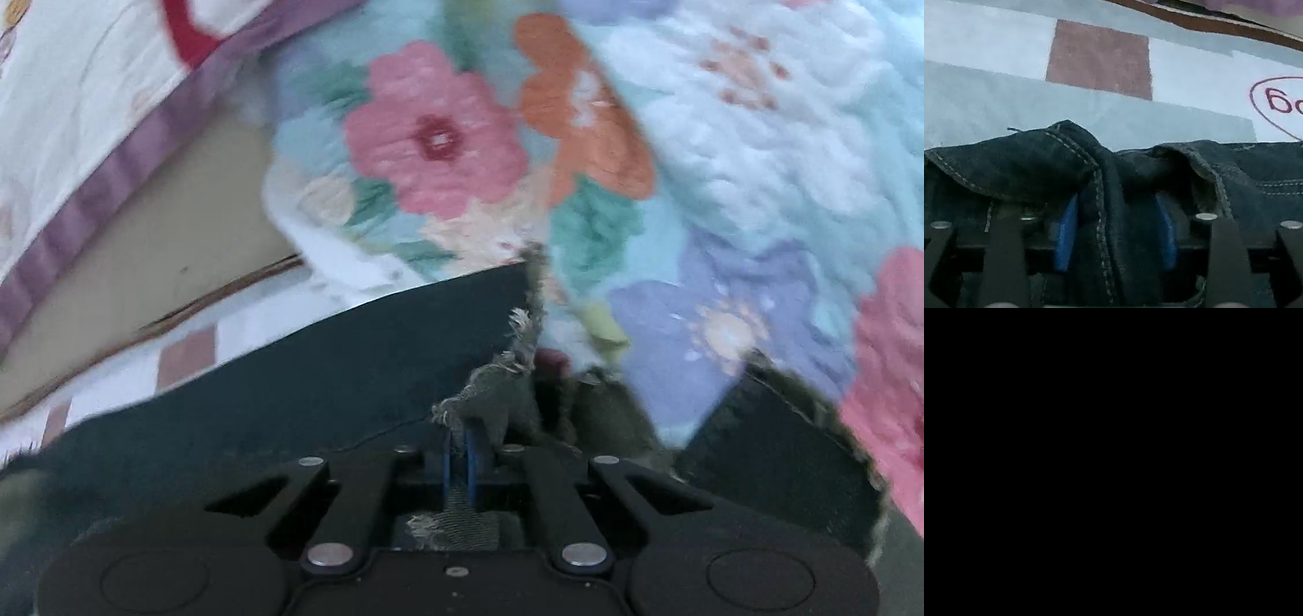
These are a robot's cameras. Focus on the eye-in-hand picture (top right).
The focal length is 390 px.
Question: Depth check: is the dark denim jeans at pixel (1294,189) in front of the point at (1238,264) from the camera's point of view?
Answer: no

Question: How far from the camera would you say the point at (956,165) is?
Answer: 15.2 centimeters

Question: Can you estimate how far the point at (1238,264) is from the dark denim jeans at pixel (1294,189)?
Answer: 14.8 centimeters

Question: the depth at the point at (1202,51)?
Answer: 29.7 centimeters

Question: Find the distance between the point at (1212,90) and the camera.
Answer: 27.4 centimeters

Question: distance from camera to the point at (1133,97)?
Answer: 24.8 centimeters

